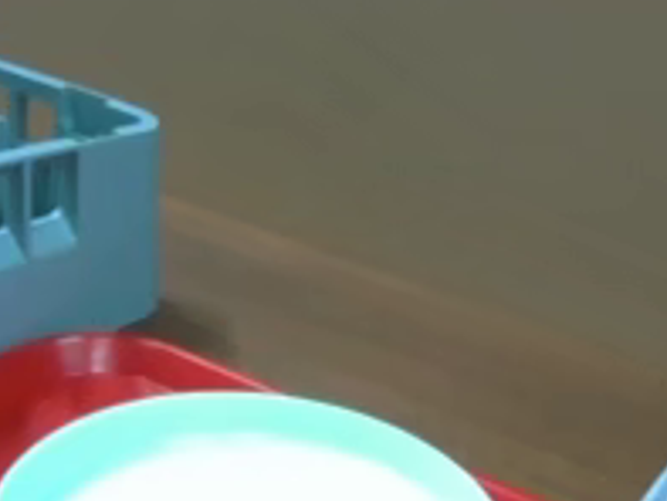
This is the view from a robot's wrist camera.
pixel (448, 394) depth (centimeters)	55.6
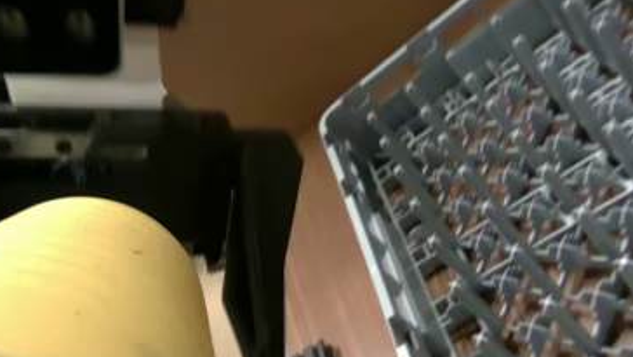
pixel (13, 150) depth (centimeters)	18.1
